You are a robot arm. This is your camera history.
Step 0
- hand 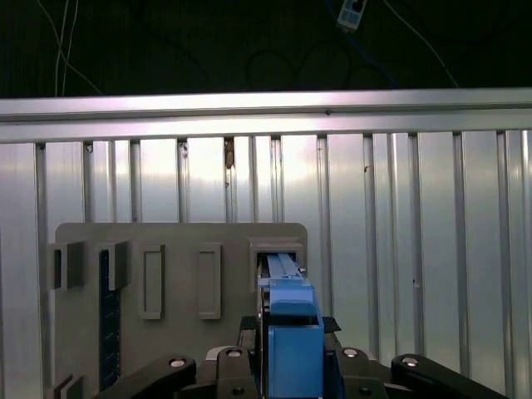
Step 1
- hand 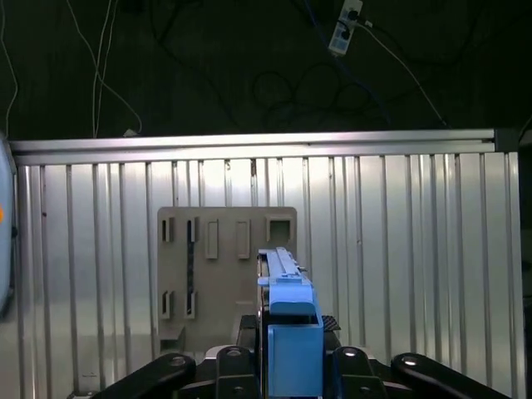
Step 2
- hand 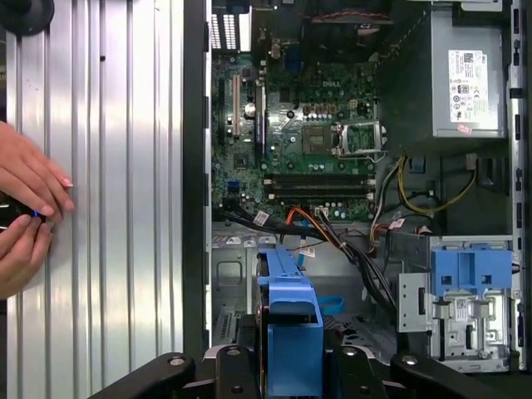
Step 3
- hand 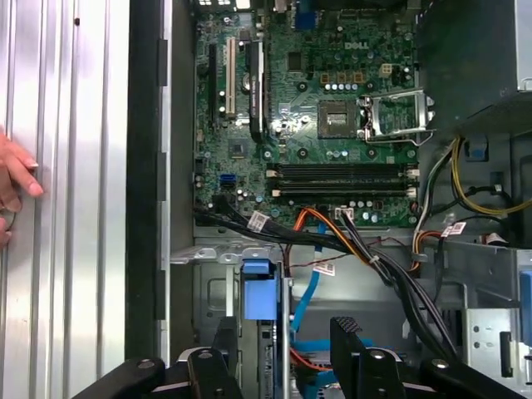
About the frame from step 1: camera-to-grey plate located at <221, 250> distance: 49.1 centimetres
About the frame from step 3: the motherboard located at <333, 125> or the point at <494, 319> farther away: The motherboard located at <333, 125>
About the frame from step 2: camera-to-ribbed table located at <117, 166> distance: 48.9 centimetres
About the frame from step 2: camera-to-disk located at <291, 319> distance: 12.7 centimetres
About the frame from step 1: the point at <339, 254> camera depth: 50.8 centimetres
